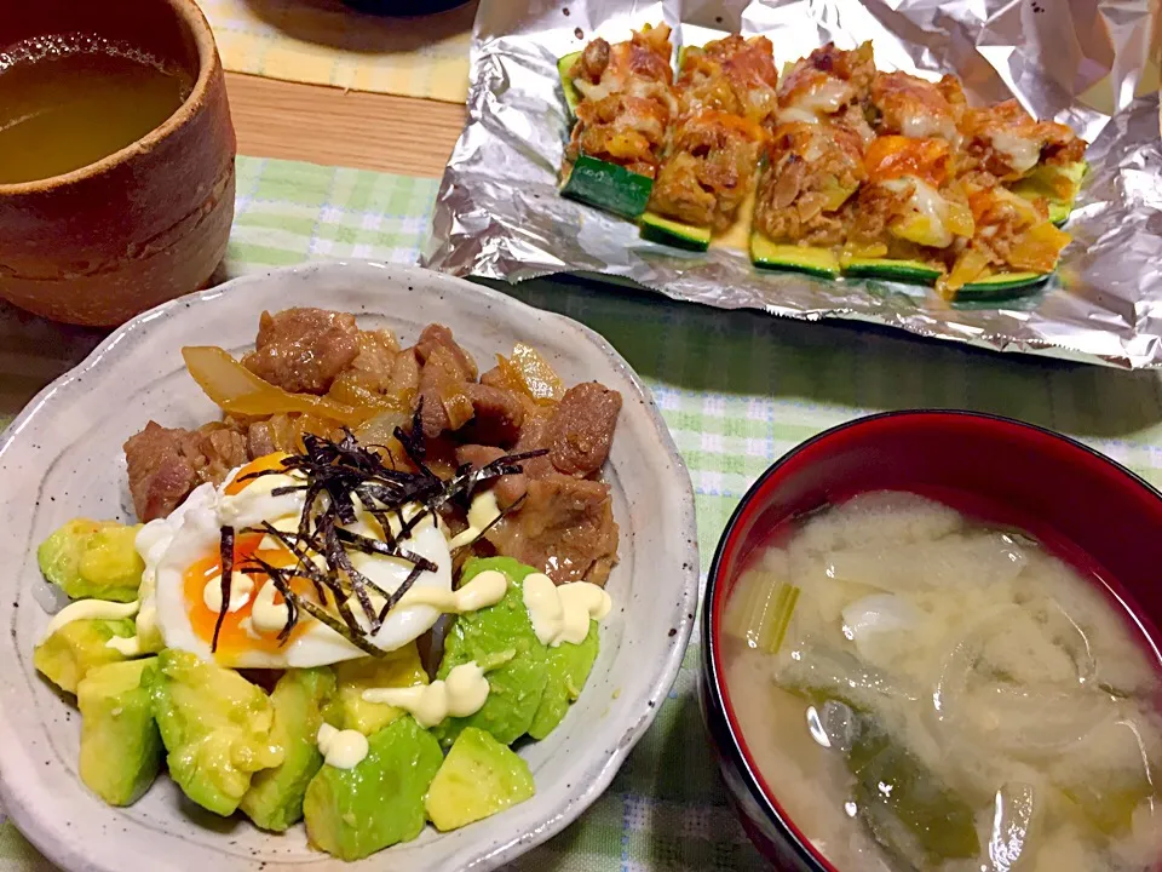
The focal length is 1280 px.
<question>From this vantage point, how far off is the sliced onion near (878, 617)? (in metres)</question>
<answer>0.247 m</answer>
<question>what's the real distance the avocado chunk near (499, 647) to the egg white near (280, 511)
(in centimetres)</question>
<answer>5.1 cm</answer>
